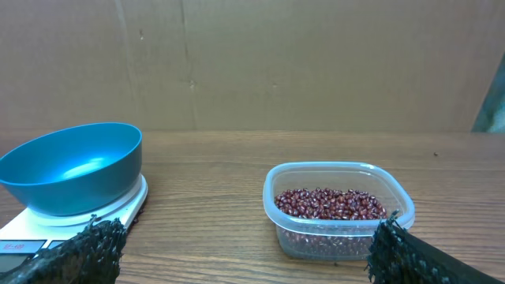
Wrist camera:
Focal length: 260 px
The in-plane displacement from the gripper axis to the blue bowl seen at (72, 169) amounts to 28cm to the left and 13cm down.
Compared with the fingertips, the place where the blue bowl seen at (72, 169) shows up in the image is higher.
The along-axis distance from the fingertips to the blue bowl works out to 27cm.
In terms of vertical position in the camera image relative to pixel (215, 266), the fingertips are further up.
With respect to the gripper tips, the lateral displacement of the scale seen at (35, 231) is 27cm to the left.
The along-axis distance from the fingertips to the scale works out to 17cm.
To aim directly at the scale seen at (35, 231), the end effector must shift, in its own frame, down.
